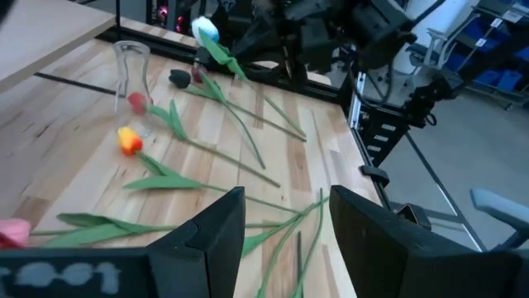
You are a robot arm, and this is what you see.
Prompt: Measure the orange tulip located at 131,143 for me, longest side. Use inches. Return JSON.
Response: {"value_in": 1.8}

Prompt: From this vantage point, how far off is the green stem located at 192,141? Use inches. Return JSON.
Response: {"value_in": 18.6}

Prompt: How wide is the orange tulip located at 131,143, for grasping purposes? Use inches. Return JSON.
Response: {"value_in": 1.1}

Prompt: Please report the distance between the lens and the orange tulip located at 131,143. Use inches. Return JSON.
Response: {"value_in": 15.5}

